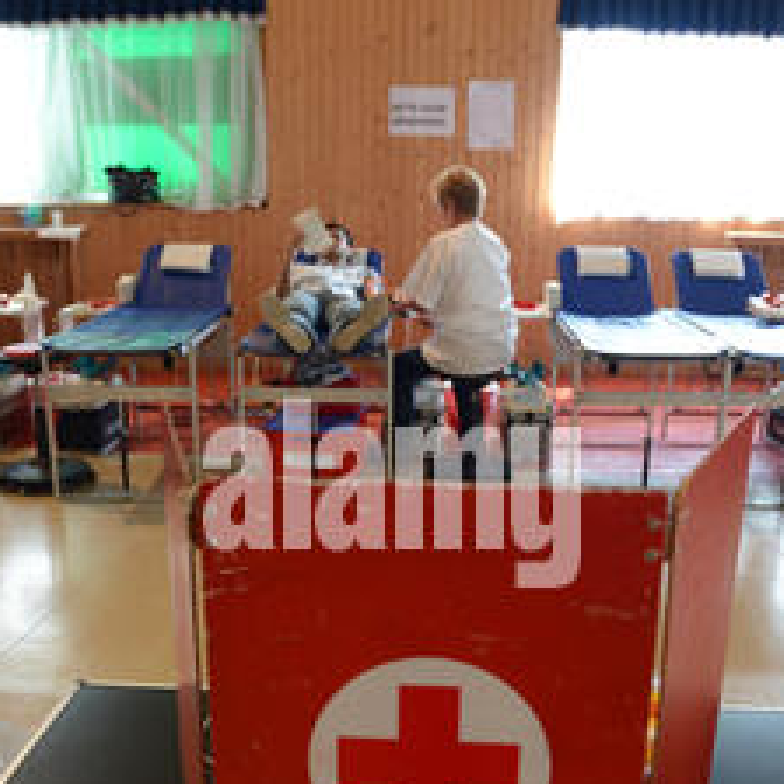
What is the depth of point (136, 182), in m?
6.910
